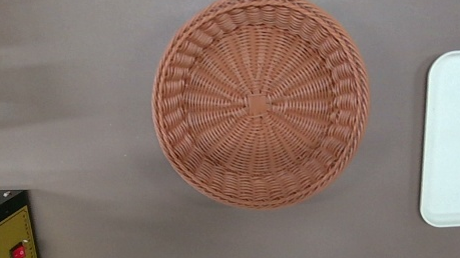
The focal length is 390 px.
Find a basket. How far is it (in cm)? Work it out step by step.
Pixel: (260, 96)
Edges: (152, 100), (368, 100)
Span in pixels = 368 − 152 = 216 px
Real span ≈ 28.9 cm
Distance = focal length × real span ÷ span in pixels = 390 × 28.9 ÷ 216 = 52.2 cm
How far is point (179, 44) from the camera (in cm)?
51.2
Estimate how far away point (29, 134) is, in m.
0.612
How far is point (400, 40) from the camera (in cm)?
54.8
